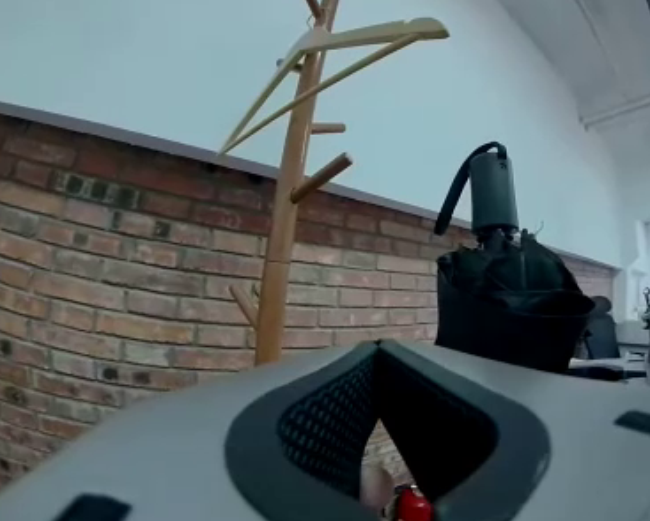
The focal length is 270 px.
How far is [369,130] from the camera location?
0.66m

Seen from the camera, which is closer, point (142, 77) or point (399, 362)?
point (399, 362)

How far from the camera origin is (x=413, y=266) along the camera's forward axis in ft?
2.93

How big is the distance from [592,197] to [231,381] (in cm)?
297.3

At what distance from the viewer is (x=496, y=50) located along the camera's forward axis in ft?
3.29

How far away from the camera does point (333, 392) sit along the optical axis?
85 mm

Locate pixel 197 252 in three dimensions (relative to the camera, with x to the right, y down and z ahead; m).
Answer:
(-0.303, -0.013, 0.623)

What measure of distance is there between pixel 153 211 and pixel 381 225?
0.64 metres

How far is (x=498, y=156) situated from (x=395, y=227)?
715 mm

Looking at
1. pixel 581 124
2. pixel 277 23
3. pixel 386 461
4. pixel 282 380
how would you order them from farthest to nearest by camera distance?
1. pixel 581 124
2. pixel 386 461
3. pixel 277 23
4. pixel 282 380

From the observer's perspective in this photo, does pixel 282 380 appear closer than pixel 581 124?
Yes

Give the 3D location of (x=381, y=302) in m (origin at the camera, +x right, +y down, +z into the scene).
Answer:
(0.177, 0.135, 0.841)

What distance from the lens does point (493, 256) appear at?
14.2 centimetres

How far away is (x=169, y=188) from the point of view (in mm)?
590

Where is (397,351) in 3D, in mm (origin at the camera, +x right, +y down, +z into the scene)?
(27, 35, 99)

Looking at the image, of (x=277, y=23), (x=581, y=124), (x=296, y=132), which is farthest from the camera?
(x=581, y=124)

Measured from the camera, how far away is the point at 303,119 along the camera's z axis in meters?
0.33

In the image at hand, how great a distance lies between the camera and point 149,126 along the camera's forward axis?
448 mm

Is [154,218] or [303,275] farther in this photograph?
[303,275]

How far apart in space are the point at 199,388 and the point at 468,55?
1411 mm

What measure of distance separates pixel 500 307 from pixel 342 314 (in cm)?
67.3

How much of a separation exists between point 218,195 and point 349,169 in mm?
331

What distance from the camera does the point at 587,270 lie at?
1.80 metres
